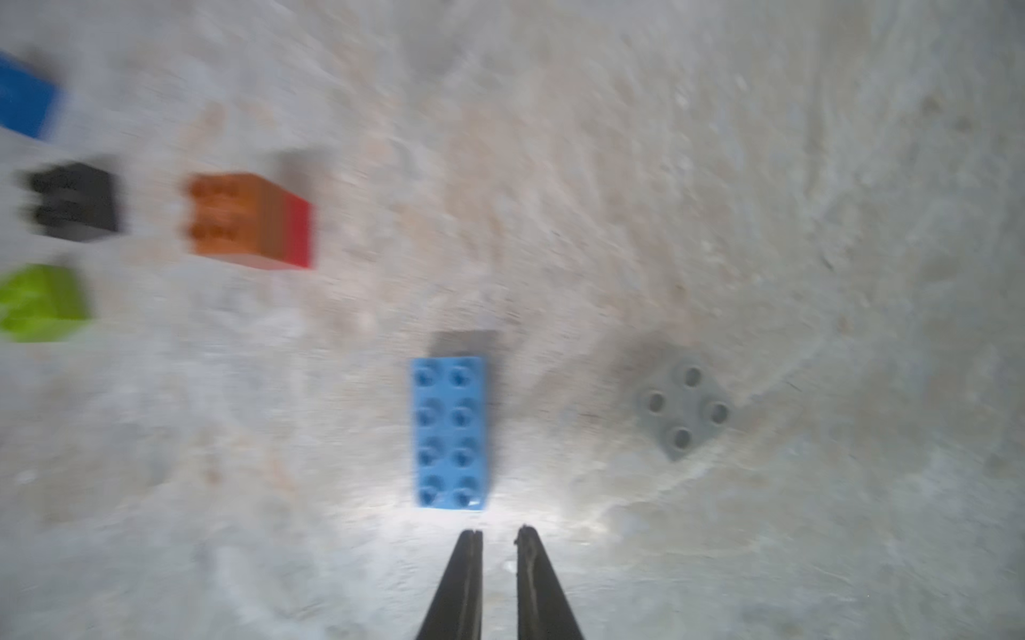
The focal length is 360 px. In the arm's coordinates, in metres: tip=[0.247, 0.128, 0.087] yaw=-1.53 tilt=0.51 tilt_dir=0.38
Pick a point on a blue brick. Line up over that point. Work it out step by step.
Blue brick: pixel (450, 401)
Where the gripper would land: (528, 452)
Error right in the image ≈ -0.033 m
Error up in the image ≈ 0.025 m
Image right, in the arm's axes = (cos(yaw), sin(yaw)) = (cos(-1.53), sin(-1.53)) = (0.041, -0.999)
Image up, in the arm's axes = (-sin(yaw), cos(yaw)) = (0.999, 0.041)
Move = error right · image right + error up · image up = -0.033 · (0.041, -0.999) + 0.025 · (0.999, 0.041) = (0.024, 0.034) m
Goal = tip + move = (0.247, 0.128) + (0.024, 0.034) = (0.271, 0.162) m
Length of the move = √(0.024² + 0.034²) = 0.042 m
Lined up before moving (within 0.02 m)? 0.042 ≥ 0.02, so no
